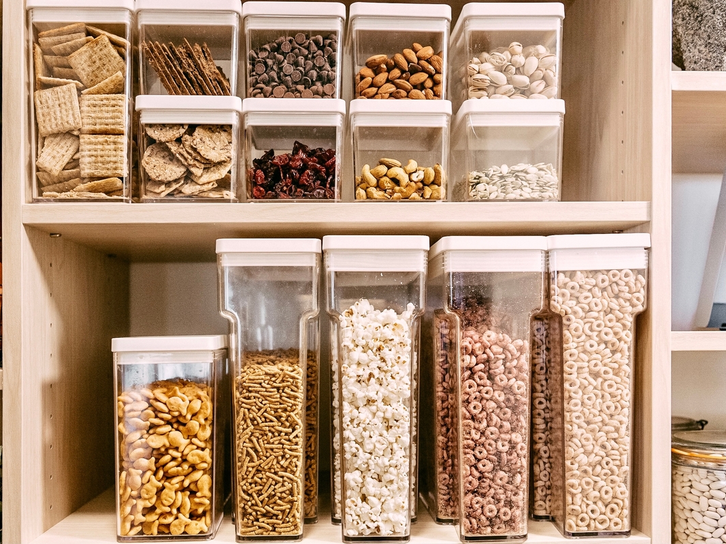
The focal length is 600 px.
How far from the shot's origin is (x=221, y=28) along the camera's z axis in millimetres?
870

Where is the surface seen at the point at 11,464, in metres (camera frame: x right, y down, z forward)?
(-0.47, 0.26, 0.79)

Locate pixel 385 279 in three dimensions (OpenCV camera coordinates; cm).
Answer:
(3, 1, 84)

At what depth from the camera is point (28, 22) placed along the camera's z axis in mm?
824

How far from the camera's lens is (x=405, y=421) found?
2.70 ft

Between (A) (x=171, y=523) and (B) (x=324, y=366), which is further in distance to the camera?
(B) (x=324, y=366)

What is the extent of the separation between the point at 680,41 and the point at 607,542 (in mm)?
774

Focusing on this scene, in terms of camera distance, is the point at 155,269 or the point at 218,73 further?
the point at 155,269

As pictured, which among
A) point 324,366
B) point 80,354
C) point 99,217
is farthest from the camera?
point 324,366

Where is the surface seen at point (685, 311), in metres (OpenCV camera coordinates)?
(0.60, 0.07, 1.12)

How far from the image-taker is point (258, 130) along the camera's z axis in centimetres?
87

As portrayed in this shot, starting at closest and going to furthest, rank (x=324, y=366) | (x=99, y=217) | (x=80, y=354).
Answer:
(x=99, y=217) < (x=80, y=354) < (x=324, y=366)

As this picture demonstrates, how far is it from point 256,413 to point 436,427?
27 cm

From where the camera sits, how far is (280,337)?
85 cm

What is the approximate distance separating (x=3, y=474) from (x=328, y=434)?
0.49 meters

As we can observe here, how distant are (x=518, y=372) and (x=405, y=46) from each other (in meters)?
0.51

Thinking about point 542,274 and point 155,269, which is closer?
point 542,274

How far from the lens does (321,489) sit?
43.4 inches

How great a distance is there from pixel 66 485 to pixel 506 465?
677mm

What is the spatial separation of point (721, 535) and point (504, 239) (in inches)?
20.9

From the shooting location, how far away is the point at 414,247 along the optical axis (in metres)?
0.84

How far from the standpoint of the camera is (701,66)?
956 mm

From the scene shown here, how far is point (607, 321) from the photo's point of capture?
2.76ft
